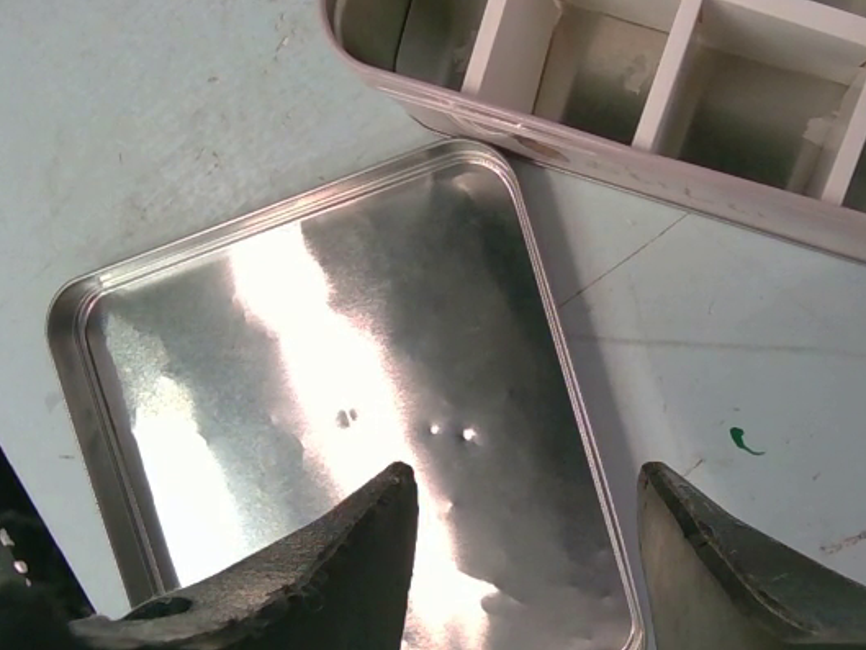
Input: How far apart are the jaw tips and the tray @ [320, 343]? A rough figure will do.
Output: That's about 13 cm.
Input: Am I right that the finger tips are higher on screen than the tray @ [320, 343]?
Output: No.
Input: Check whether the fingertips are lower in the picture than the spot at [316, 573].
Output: No.
